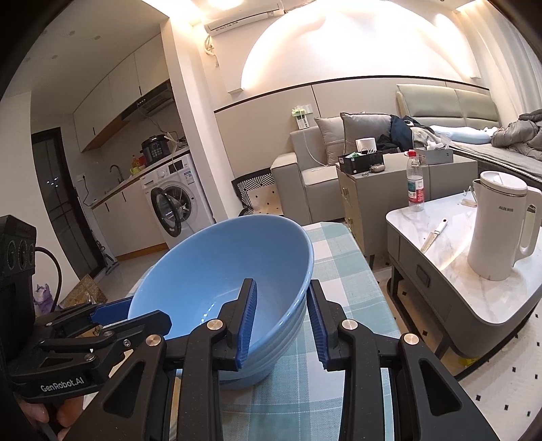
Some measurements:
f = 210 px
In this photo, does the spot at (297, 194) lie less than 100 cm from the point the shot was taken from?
no
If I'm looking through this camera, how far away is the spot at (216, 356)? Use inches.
around 2.5 in
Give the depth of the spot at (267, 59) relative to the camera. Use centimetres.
around 155.0 cm
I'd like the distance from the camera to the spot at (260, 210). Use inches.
around 86.4 in
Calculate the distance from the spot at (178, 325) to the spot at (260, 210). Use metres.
around 2.060 m
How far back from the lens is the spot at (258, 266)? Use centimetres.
around 20.0 cm
